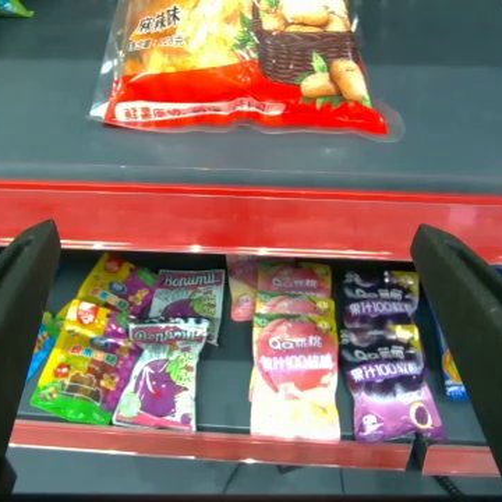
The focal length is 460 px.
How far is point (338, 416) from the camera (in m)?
0.589
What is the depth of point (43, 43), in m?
0.380
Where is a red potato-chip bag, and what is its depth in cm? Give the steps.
Pixel: (215, 63)
Edge pixels: (105, 60), (364, 69)
Apparent span = sqrt((364 - 105)**2 + (69 - 60)**2) = 259 px
Real span ~ 16.4 cm
Distance from the camera = focal length * real span / apparent span = 460 * 16.4 / 259 = 29.1 cm
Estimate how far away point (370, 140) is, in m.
0.284
